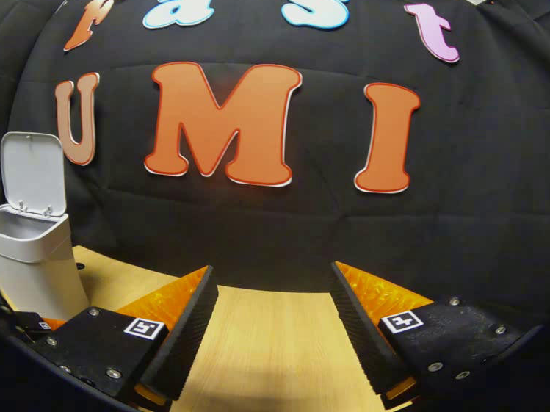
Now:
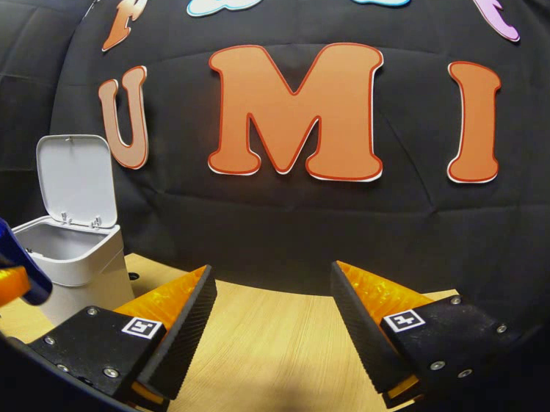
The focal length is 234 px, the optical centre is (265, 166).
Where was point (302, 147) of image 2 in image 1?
[223, 155]
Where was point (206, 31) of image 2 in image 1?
[156, 44]
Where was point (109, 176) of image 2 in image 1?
[60, 172]
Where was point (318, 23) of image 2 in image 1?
[252, 44]
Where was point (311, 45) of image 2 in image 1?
[241, 65]
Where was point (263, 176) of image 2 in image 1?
[190, 178]
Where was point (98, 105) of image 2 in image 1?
[54, 103]
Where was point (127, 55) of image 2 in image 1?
[85, 58]
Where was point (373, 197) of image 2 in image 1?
[285, 201]
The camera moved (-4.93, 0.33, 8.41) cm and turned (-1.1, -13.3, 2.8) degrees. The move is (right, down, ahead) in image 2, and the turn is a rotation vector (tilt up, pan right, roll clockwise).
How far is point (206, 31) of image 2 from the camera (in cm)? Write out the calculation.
Match in image 1: (156, 44)
Lens distortion: too large to triangulate
Depth ≈ 50.9 cm
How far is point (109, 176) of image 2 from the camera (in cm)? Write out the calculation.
Match in image 1: (60, 172)
Lens distortion: too large to triangulate
Depth ≈ 38.4 cm
